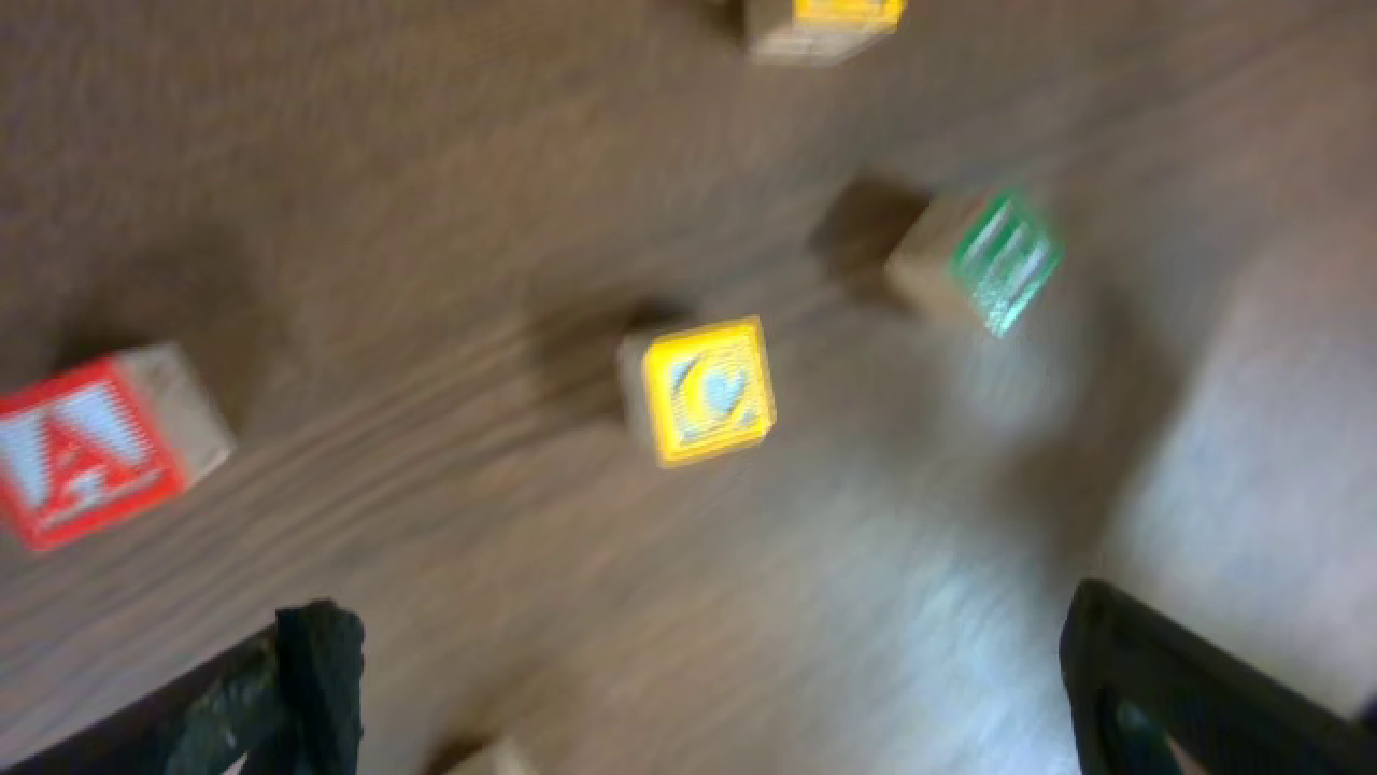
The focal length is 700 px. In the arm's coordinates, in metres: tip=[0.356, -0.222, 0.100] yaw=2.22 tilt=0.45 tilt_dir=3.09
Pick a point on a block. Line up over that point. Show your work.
Block: pixel (112, 431)
Going straight down, the gripper lands at: (573, 462)
Error right in the image ≈ -0.096 m
Error up in the image ≈ 0.019 m
Image right, in the arm's axes = (cos(yaw), sin(yaw)) = (cos(2.22), sin(2.22)) = (-0.605, 0.797)
Image up, in the arm's axes = (-sin(yaw), cos(yaw)) = (-0.797, -0.605)
Move = error right × image right + error up × image up = -0.096 × (-0.605, 0.797) + 0.019 × (-0.797, -0.605) = (0.043, -0.088) m
Goal = tip + move = (0.356, -0.222) + (0.043, -0.088) = (0.399, -0.310) m
Length of the move = √(0.043² + (-0.088)²) = 0.098 m
Lined up already (within 0.02 m)? 0.098 ≥ 0.02, so no
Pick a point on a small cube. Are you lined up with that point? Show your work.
Small cube: pixel (977, 257)
Going straight down, the gripper lands at: (573, 462)
Error right in the image ≈ 0.109 m
Error up in the image ≈ 0.059 m
Image right, in the arm's axes = (cos(yaw), sin(yaw)) = (cos(2.22), sin(2.22)) = (-0.605, 0.797)
Image up, in the arm's axes = (-sin(yaw), cos(yaw)) = (-0.797, -0.605)
Move = error right × image right + error up × image up = 0.109 × (-0.605, 0.797) + 0.059 × (-0.797, -0.605) = (-0.113, 0.051) m
Goal = tip + move = (0.356, -0.222) + (-0.113, 0.051) = (0.243, -0.171) m
Length of the move = √((-0.113)² + 0.051²) = 0.124 m
Lined up (within 0.02 m)? 0.124 ≥ 0.02, so no
